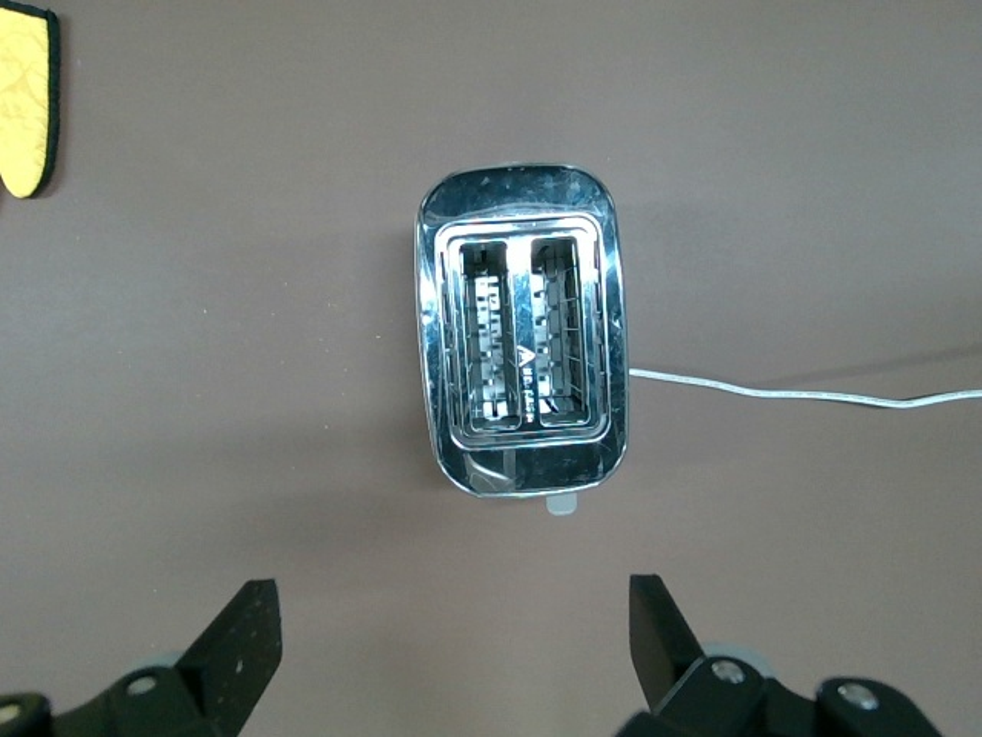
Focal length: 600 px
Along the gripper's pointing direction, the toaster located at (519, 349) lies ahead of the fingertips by 0.287 metres.
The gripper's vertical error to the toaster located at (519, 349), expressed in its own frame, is 0.043 metres up.
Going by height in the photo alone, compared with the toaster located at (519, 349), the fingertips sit lower.
